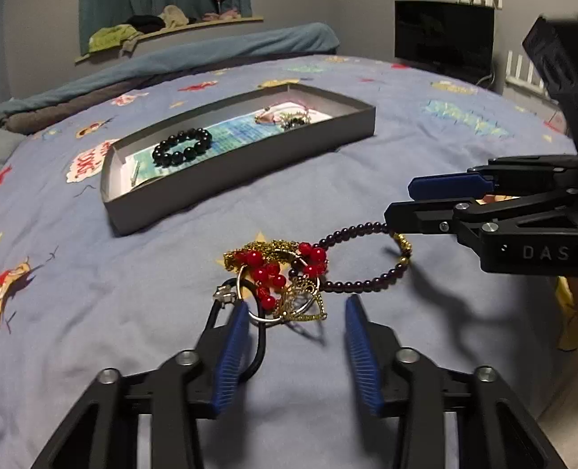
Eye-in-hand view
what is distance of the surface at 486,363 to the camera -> Its depth is about 10.2 cm.
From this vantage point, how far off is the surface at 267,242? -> The camera is 17.3 cm from the surface at 267,242.
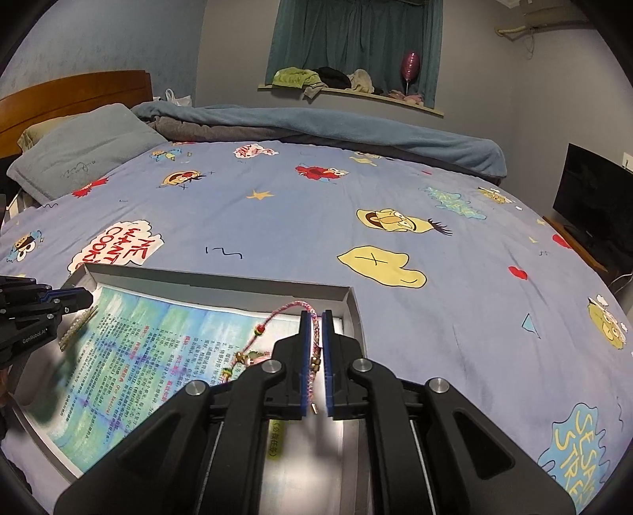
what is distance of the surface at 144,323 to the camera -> Its depth is about 17.4 cm.
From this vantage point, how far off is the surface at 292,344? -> The camera is 9.6 cm from the surface at 292,344.
